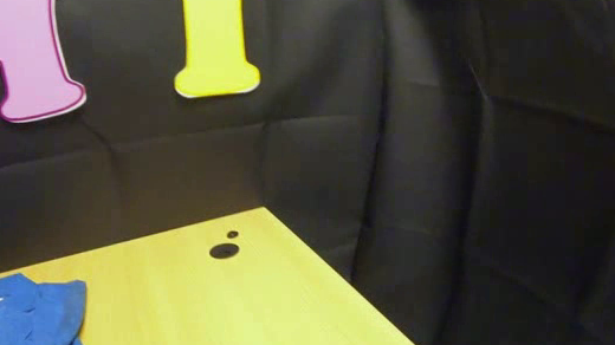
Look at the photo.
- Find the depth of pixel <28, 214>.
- Around 58 centimetres.
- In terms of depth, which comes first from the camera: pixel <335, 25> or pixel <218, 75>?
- Pixel <218, 75>.
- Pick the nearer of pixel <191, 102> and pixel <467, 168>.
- Pixel <191, 102>.
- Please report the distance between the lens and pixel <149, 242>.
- Around 71 centimetres.
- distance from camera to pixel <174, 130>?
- Around 69 centimetres.
